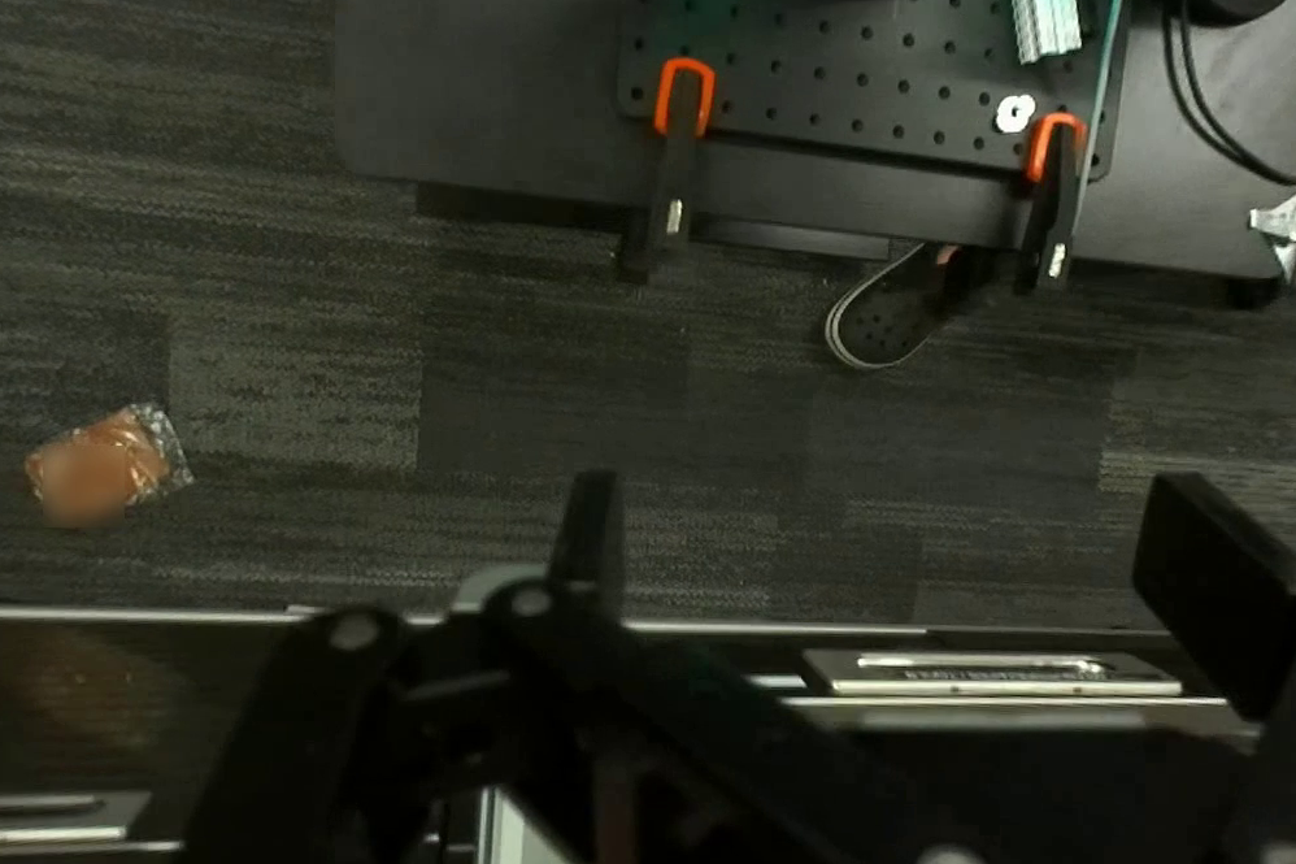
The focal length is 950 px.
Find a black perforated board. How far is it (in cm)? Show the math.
Location: (879, 73)
Opposite edges: (618, 81), (1095, 81)
Size in pixels = 1095 − 618 = 477 px
Actual size ≈ 30.3 cm
Depth = focal length × actual size ÷ size in pixels = 950 × 30.3 ÷ 477 = 60.3 cm
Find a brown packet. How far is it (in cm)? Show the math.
Location: (112, 463)
Opposite edges: (89, 426), (124, 508)
Size in pixels = √((124 − 89)² + (508 − 426)²) = 89 px
Actual size ≈ 11.1 cm
Depth = focal length × actual size ÷ size in pixels = 950 × 11.1 ÷ 89 = 118.5 cm
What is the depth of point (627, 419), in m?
1.380
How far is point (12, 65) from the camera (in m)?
1.143
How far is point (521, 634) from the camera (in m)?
0.108
